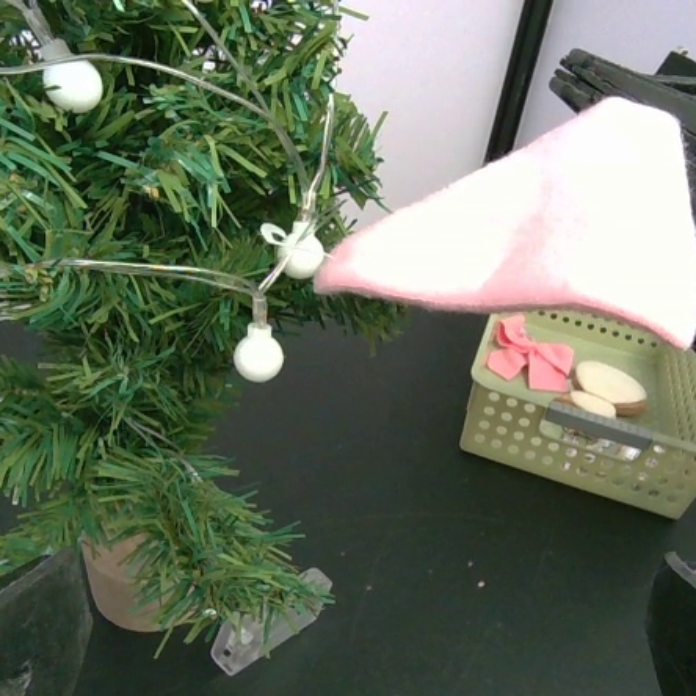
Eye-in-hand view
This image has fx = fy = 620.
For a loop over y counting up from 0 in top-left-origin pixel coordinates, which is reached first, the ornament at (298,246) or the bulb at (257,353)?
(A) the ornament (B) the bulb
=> (A) the ornament
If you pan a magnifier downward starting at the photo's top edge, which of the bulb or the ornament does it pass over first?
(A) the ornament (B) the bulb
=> (A) the ornament
